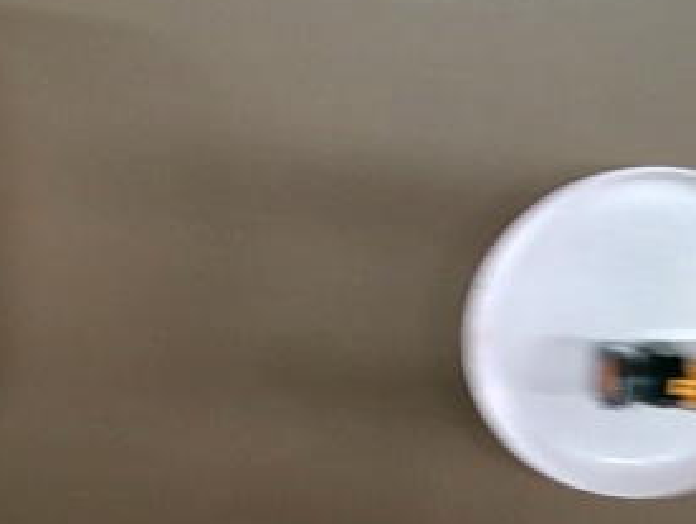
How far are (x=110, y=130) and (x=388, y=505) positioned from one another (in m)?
0.268

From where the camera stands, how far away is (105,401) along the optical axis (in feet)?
1.912

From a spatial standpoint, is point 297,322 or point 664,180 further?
point 297,322

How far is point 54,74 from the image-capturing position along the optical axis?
1.780ft

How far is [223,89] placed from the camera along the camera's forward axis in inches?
21.03

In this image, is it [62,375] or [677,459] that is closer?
[677,459]

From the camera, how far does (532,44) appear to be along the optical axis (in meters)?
0.512

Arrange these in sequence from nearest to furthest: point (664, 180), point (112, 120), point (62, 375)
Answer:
point (664, 180), point (112, 120), point (62, 375)

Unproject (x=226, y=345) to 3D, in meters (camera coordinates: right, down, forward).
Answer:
(-0.070, 0.049, 0.567)

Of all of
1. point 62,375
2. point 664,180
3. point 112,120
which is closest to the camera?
point 664,180

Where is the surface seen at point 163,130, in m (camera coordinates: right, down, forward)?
(-0.100, -0.070, 0.543)

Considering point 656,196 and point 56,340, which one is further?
point 56,340

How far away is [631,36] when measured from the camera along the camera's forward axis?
50.5 cm

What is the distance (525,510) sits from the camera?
22.35 inches

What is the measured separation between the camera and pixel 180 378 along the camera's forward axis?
575mm

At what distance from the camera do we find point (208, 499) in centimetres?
59.0

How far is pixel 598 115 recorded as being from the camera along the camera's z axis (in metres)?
0.516

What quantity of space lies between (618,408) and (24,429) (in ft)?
1.162

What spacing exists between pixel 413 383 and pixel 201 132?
18.2 centimetres

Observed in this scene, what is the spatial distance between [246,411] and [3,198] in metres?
0.183

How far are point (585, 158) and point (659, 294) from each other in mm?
85

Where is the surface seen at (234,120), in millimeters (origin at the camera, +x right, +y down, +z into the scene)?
(-61, -74, 538)
